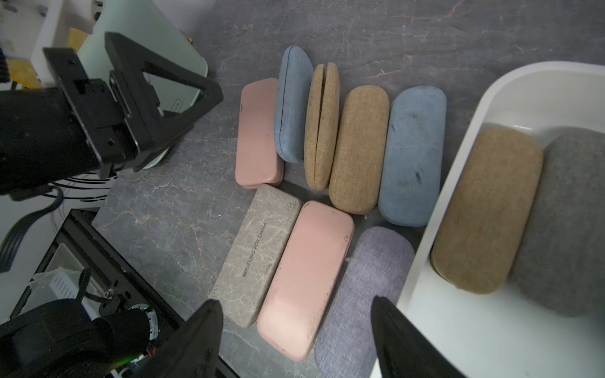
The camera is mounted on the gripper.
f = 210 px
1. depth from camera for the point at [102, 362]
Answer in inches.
9.5 inches
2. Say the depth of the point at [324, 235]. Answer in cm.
25.1 centimetres
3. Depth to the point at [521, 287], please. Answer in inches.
7.3 inches
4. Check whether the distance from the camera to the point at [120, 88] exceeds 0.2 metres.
no
